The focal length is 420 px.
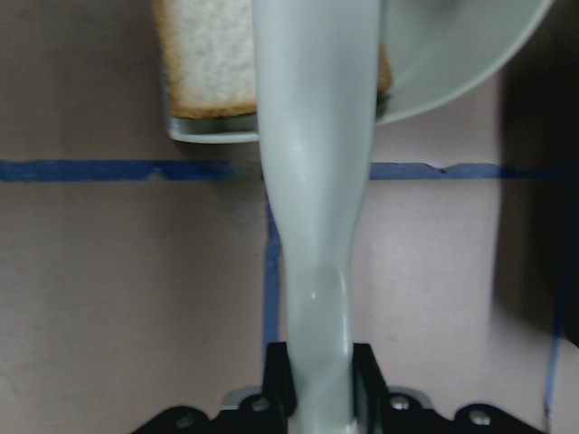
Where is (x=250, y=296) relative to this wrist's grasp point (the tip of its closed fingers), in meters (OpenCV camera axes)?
(-0.036, -0.014, 0.073)

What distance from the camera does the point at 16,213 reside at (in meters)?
0.19

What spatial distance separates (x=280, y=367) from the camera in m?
0.13

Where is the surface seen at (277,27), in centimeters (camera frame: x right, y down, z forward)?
(-0.4, -5.9, 12.9)

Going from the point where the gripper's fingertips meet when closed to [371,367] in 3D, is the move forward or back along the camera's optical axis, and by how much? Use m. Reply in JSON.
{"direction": "back", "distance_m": 0.030}

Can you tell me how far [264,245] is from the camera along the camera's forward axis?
232 mm

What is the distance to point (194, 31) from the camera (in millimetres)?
171

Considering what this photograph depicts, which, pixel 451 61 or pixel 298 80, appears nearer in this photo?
pixel 298 80

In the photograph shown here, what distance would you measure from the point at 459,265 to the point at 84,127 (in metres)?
0.24

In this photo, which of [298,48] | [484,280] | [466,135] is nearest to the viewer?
[298,48]

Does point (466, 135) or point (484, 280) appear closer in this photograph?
point (466, 135)

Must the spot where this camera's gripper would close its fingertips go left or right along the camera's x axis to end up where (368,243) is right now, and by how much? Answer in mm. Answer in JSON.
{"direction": "right", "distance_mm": 34}

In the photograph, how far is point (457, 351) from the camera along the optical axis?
0.29 meters

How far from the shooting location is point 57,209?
0.633ft

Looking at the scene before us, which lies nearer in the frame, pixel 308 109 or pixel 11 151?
pixel 308 109

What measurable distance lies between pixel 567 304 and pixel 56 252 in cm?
35.9

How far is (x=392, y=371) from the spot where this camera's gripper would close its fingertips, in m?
0.14

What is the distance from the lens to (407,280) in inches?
10.67

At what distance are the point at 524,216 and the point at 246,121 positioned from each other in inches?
8.80

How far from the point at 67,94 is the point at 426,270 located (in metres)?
0.23

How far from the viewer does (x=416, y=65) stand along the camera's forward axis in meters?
0.22

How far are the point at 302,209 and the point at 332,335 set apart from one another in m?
0.04

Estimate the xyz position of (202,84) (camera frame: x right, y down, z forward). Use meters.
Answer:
(-0.038, -0.056, 0.176)

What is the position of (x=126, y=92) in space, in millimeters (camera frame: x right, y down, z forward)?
(-78, -59, 197)

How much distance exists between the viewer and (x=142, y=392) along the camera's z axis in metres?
0.22

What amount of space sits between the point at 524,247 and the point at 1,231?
321 millimetres

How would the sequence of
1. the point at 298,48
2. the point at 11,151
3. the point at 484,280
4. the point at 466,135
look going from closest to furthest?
the point at 298,48, the point at 11,151, the point at 466,135, the point at 484,280
